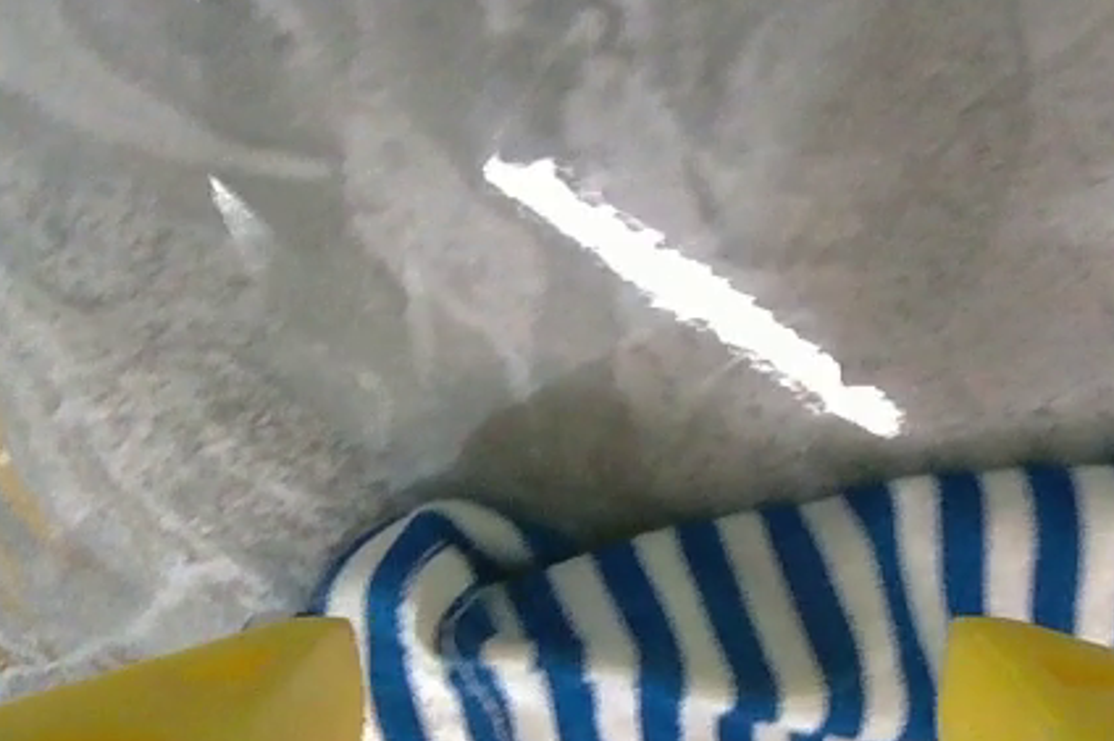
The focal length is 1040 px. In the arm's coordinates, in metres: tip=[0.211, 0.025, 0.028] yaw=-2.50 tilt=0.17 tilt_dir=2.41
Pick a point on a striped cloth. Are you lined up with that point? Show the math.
Striped cloth: at (666, 721)
Where the gripper would land: (644, 525)
Gap right in the image ≈ 0.002 m
Gap up in the image ≈ -0.018 m
Image right, in the arm's axes = (cos(yaw), sin(yaw)) = (cos(-2.50), sin(-2.50)) = (-0.801, -0.598)
Image up, in the arm's axes = (-sin(yaw), cos(yaw)) = (0.598, -0.801)
Move = gap right × image right + gap up × image up = 0.002 × (-0.801, -0.598) + (-0.018) × (0.598, -0.801) = (-0.012, 0.013) m
New position = tip + move = (0.211, 0.025) + (-0.012, 0.013) = (0.199, 0.038) m
Length of the move = √((-0.012)² + 0.013²) = 0.018 m
Lined up (within 0.02 m)? 0.018 < 0.02, so yes
